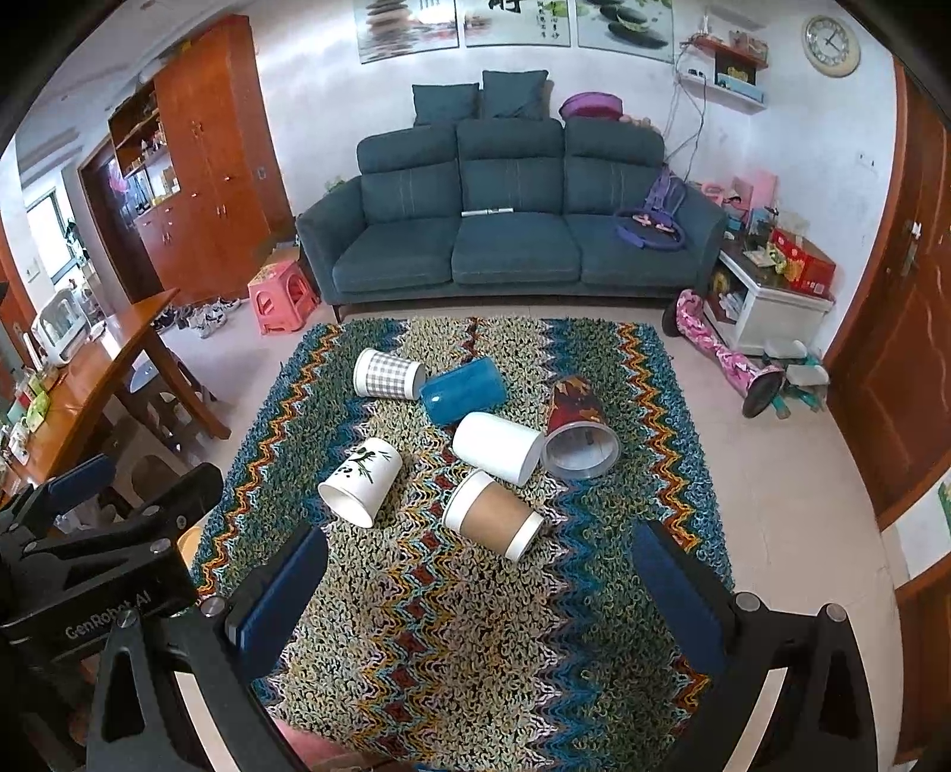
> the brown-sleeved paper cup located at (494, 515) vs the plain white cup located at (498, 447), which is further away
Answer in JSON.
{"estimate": "plain white cup"}
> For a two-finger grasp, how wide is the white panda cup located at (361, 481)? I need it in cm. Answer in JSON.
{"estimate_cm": 5.9}
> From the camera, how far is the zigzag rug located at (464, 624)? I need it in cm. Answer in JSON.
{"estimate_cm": 31.1}
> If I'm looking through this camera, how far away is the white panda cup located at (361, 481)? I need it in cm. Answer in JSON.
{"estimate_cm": 35.3}
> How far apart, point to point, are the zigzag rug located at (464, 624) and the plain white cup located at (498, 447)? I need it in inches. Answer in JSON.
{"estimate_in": 7.3}
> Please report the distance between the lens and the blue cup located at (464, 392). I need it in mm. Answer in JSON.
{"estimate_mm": 444}
